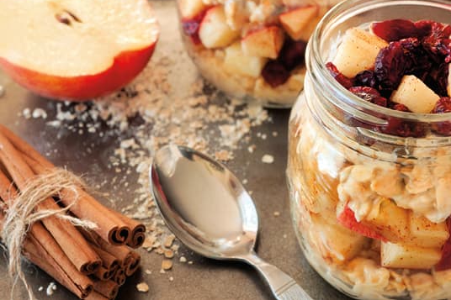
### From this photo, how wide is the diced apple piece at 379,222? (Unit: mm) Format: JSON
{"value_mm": 13}

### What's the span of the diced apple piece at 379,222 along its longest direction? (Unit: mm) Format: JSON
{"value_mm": 21}

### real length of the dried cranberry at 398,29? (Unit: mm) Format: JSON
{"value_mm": 19}

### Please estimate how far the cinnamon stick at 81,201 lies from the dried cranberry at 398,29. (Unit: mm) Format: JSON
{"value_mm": 126}

